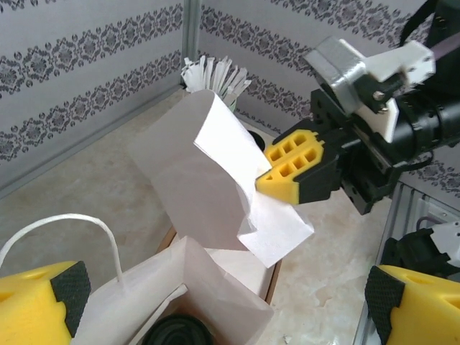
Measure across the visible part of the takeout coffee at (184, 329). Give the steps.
Real size ≈ 7.3 cm
Opposite edges: (149, 329), (208, 329)
Apparent size = 208 - 149 = 59 px
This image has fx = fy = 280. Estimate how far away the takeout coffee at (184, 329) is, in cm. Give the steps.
Depth = focal length * real size / apparent size = 280 * 7.3 / 59 = 34.6 cm
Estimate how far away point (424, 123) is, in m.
0.23
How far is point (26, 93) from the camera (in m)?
0.55
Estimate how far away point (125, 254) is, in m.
0.53
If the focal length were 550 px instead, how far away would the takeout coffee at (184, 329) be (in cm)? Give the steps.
Depth = focal length * real size / apparent size = 550 * 7.3 / 59 = 68.1 cm
